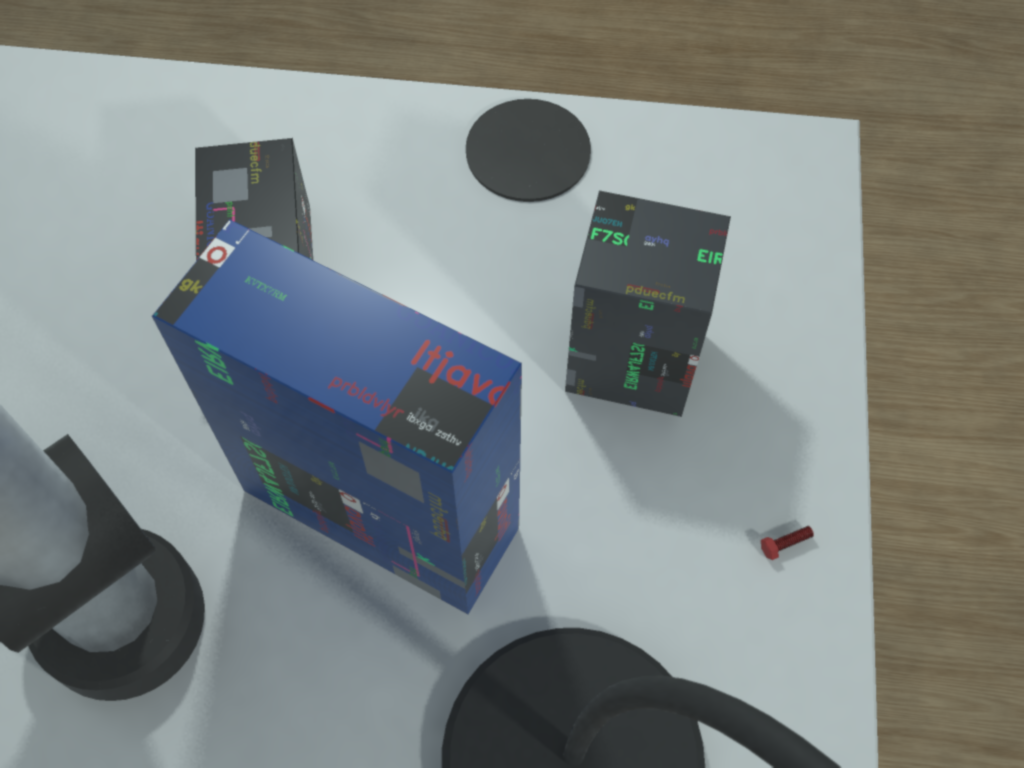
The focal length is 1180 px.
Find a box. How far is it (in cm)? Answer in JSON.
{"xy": [643, 301], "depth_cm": 65.2}
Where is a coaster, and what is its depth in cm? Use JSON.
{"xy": [528, 150], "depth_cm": 85.6}
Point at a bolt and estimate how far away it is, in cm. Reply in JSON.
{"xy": [784, 542], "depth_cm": 71.3}
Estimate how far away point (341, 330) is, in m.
0.54
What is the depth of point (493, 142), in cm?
85.9
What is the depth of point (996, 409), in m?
1.59
